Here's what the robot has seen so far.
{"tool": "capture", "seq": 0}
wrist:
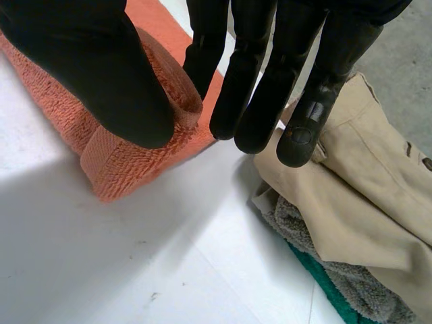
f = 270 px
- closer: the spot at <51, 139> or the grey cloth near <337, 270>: the spot at <51, 139>
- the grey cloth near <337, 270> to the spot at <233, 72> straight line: 21 centimeters
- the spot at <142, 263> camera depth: 17 centimeters
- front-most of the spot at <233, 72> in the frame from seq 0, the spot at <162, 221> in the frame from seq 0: the spot at <233, 72> in the frame from seq 0
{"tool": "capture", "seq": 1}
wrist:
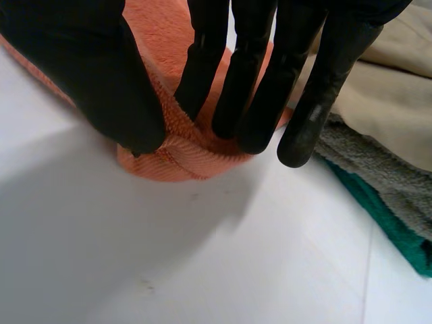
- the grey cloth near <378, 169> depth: 20 centimeters
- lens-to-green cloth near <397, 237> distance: 24 centimeters
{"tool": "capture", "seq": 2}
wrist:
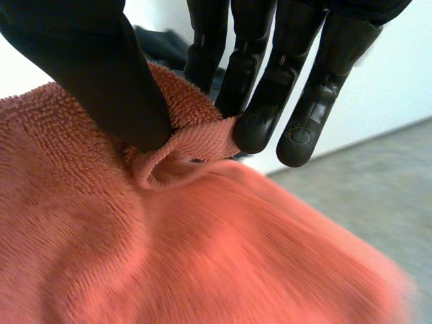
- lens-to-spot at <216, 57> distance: 14 centimeters
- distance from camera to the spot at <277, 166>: 90 centimeters
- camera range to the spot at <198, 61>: 14 centimeters
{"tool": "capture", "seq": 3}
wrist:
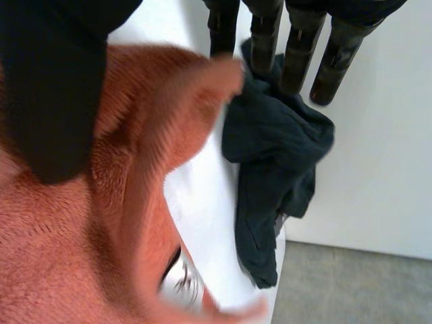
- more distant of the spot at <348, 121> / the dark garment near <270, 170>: the spot at <348, 121>
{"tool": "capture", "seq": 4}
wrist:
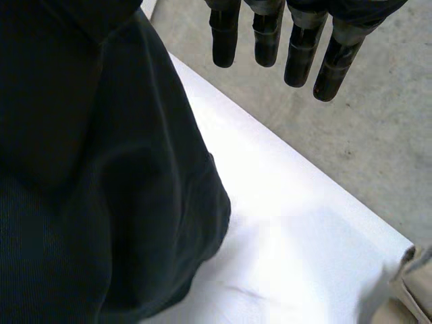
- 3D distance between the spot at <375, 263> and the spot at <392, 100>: 36 centimeters
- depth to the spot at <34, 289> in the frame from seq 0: 13 centimeters
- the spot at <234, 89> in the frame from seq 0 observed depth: 13 centimeters
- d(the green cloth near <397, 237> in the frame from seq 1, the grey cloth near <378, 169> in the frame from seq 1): 9 centimeters
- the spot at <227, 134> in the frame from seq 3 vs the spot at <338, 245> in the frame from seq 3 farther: the spot at <338, 245> in the frame from seq 3
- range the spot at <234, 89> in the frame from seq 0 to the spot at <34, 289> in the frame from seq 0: 14 centimeters
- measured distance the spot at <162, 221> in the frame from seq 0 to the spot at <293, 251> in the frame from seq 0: 17 centimeters
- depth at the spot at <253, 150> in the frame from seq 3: 33 centimeters
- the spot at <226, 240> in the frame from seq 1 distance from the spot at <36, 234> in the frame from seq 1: 9 centimeters
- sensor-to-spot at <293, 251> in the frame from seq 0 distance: 29 centimeters
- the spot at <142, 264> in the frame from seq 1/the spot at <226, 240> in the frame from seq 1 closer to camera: the spot at <142, 264> in the frame from seq 1
